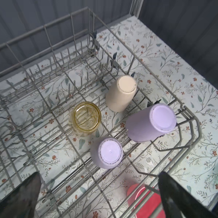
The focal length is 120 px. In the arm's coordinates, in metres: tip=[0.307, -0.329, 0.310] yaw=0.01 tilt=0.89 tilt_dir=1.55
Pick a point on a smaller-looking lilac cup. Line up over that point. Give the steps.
Smaller-looking lilac cup: at (108, 152)
Spot straight below the gripper: (94, 170)
Offset right in the image ≈ 0.027 m
Offset up in the image ≈ 0.034 m
Image right, in the arm's axes = (cos(yaw), sin(yaw)) = (cos(0.01), sin(0.01)) = (1.000, 0.010)
Image up, in the arm's axes = (-sin(yaw), cos(yaw)) = (-0.010, 1.000)
Move = offset right · image right + offset up · image up = 0.027 · (1.000, 0.010) + 0.034 · (-0.010, 1.000) = (0.027, 0.034) m
New position = tip + move = (0.307, -0.329) + (0.027, 0.034) = (0.334, -0.295) m
Distance to move = √(0.027² + 0.034²) = 0.043 m
Lined up before the move (within 0.02 m)? 0.043 ≥ 0.02, so no
